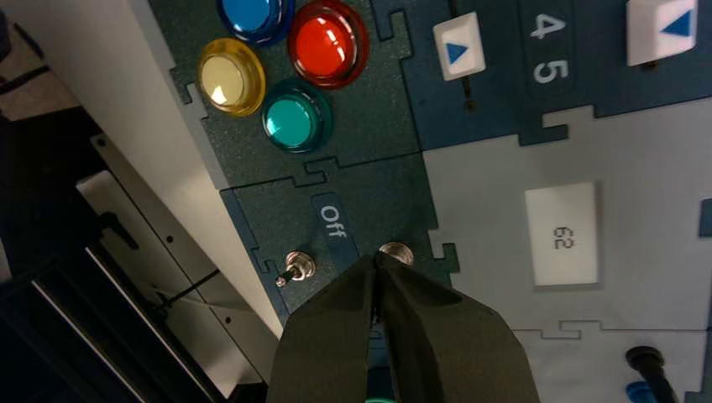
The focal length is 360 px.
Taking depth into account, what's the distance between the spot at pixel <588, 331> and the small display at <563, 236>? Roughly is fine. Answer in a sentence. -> The vector from the spot at pixel <588, 331> to the small display at <563, 236> has a length of 5 centimeters.
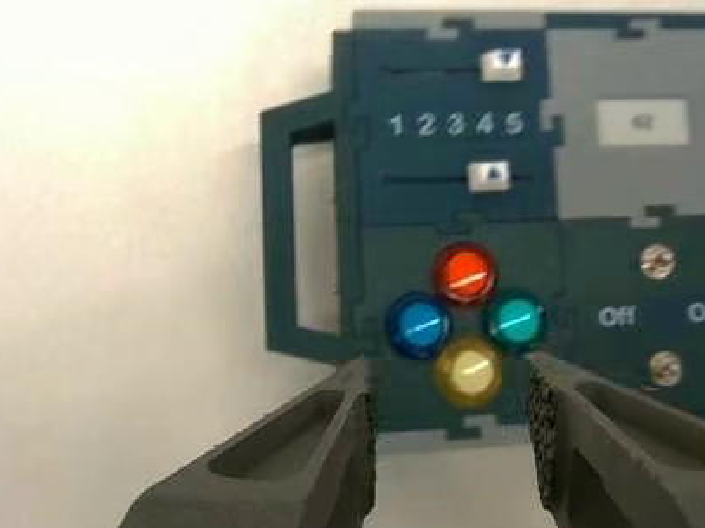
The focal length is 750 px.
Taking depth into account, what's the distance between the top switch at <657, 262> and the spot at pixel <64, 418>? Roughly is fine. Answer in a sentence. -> The vector from the top switch at <657, 262> to the spot at pixel <64, 418> has a length of 34 centimeters.
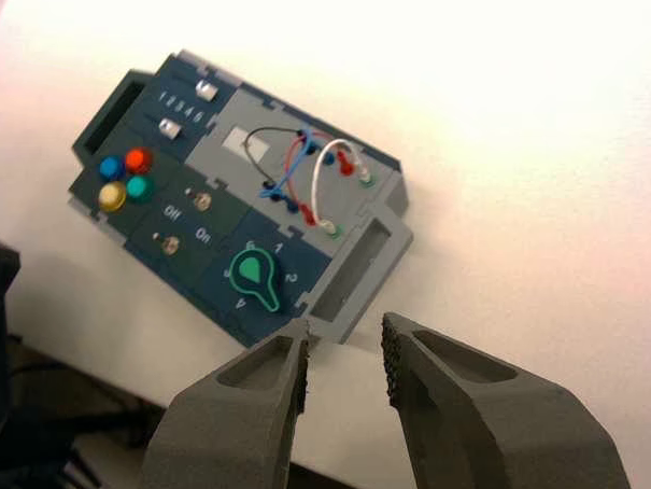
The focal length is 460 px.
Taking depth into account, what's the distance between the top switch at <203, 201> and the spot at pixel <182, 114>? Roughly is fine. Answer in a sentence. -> The vector from the top switch at <203, 201> to the spot at pixel <182, 114> has a length of 11 centimeters.
